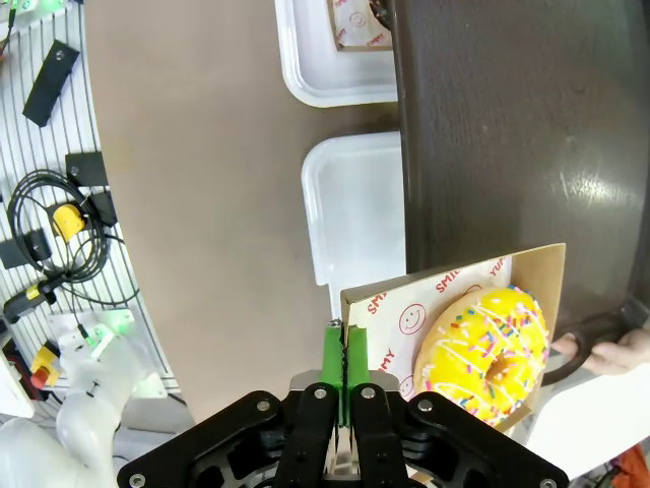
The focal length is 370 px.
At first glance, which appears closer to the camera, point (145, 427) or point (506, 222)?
point (506, 222)

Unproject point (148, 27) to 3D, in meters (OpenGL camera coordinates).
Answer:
(-0.214, 0.263, -0.341)

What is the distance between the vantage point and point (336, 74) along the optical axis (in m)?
0.379

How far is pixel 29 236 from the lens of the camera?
555 millimetres

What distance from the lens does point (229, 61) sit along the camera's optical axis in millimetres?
372

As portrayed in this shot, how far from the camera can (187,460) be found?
2.96 inches

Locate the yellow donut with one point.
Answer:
(488,351)

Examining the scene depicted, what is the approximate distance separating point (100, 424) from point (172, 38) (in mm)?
608

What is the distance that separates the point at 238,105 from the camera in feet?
1.295

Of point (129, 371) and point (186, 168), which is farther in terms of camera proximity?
point (129, 371)

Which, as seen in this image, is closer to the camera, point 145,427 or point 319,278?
point 319,278

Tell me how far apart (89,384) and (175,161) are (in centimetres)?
44.5

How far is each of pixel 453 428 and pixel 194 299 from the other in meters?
0.460

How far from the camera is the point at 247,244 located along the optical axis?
1.527 ft

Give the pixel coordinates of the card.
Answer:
(405,304)

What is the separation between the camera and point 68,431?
455mm

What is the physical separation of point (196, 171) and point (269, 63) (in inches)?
6.10

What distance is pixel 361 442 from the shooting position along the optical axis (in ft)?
0.272

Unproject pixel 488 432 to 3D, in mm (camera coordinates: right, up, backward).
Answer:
(42, -48, -84)
